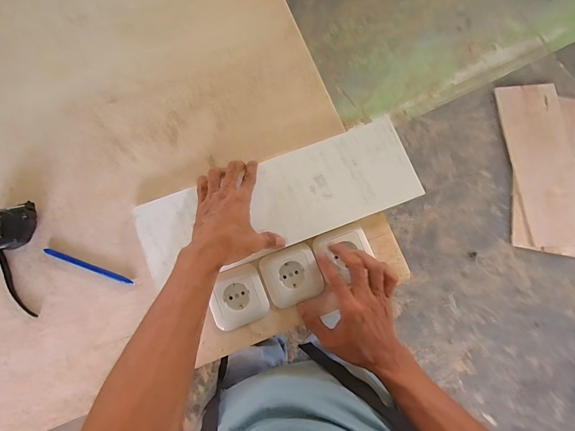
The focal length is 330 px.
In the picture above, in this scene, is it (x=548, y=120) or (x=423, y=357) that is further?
(x=548, y=120)

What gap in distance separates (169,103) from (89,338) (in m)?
0.368

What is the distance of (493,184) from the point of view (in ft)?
4.669

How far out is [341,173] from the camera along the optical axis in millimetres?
508

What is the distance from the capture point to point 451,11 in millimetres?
1540

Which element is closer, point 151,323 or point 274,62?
point 151,323

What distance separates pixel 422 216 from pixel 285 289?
1.037 meters

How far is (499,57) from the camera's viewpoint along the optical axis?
5.034 ft

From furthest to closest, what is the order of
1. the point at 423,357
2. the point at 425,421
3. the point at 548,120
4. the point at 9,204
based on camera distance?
the point at 548,120 → the point at 423,357 → the point at 9,204 → the point at 425,421

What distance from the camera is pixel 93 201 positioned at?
0.463 meters

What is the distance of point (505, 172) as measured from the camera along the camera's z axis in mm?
1435

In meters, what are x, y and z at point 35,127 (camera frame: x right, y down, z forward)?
(-0.383, -0.134, 0.466)

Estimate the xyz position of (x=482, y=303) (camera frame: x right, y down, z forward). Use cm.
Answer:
(72.1, 32.9, 132.1)

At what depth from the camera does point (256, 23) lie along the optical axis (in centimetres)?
54.7

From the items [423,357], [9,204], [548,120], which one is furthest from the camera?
[548,120]

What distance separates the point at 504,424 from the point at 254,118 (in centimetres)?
141.4

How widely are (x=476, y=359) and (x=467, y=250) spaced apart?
1.304ft

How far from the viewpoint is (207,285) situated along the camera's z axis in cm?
36.0

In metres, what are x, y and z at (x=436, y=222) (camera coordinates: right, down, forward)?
(0.574, 0.027, 1.366)

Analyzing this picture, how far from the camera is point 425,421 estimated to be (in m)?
0.391

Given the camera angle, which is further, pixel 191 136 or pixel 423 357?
pixel 423 357

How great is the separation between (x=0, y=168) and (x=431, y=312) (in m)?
1.352

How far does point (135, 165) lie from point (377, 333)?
0.414 m
